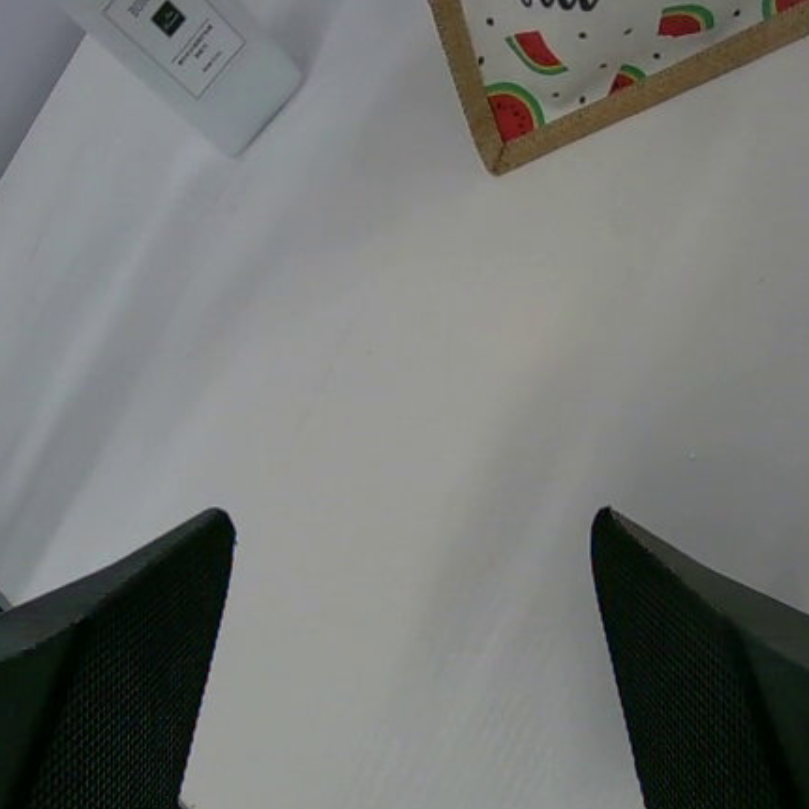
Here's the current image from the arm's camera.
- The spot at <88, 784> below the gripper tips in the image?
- Yes.
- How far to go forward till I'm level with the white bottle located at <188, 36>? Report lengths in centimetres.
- I'd say 37 centimetres.
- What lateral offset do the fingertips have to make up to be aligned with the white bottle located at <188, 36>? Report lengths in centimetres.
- Roughly 13 centimetres left for the white bottle located at <188, 36>.
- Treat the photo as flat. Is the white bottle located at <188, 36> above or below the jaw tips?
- The white bottle located at <188, 36> appears above the jaw tips in the photo.
